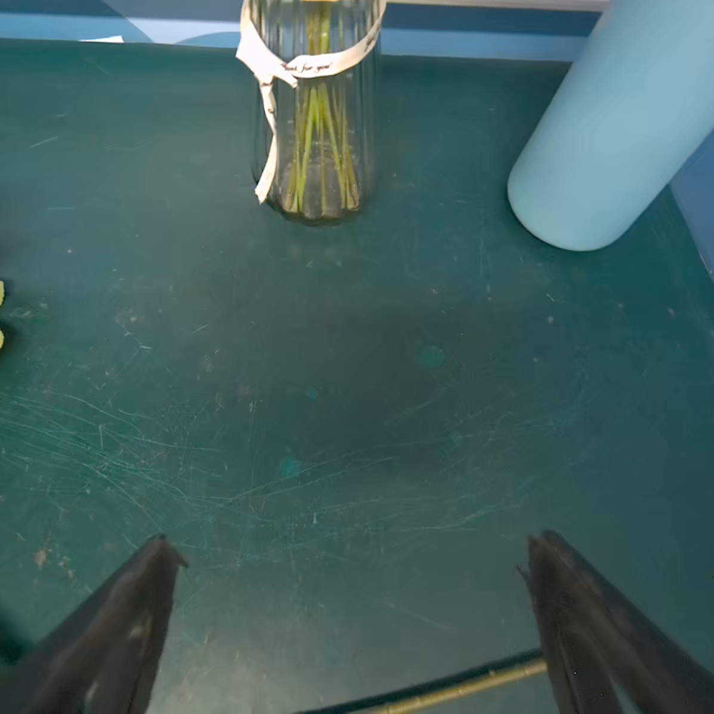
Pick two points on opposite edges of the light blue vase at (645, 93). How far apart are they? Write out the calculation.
Physical size ≈ 9.2 cm
Endpoints: (585, 44), (703, 141)
Apparent size = √((703 − 585)² + (141 − 44)²) = 153 px
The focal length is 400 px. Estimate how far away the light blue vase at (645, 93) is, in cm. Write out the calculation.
Depth = focal length × physical size ÷ apparent size = 400 × 9.2 ÷ 153 = 24.1 cm
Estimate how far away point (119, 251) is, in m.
0.31
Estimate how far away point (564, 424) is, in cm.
27.4
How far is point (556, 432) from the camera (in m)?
0.27
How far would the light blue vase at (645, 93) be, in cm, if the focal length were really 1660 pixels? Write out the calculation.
Depth = focal length × physical size ÷ apparent size = 1660 × 9.2 ÷ 153 = 99.8 cm
